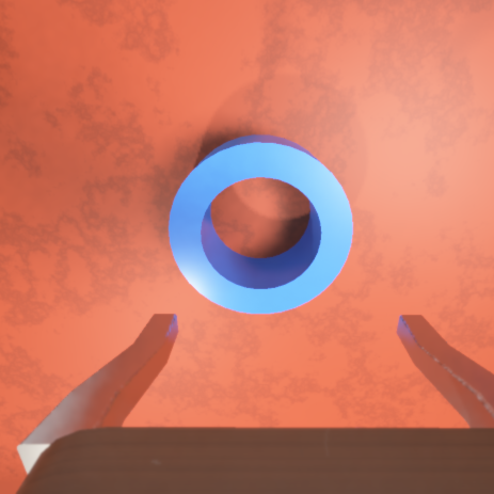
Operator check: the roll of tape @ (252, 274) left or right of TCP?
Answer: left
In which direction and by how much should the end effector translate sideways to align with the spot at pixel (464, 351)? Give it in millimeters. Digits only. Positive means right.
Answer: 176
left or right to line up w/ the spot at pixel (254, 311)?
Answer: left
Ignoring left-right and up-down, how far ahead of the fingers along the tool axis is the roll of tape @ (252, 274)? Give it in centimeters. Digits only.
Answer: 10.3
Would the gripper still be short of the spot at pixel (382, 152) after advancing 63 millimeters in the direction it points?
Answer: yes
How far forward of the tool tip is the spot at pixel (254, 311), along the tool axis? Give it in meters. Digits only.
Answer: 0.084
